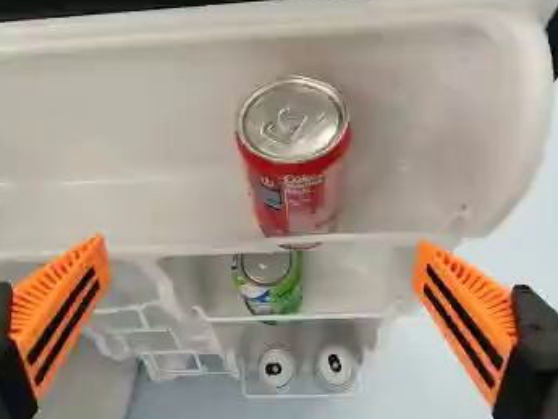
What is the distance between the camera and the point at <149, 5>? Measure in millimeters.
161
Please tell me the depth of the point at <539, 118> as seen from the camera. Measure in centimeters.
15.6
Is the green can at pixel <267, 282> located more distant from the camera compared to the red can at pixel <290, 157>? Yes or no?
yes
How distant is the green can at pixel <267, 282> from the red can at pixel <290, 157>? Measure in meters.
0.187
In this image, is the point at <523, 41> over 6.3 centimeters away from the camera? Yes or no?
yes
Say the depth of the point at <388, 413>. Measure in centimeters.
74.2
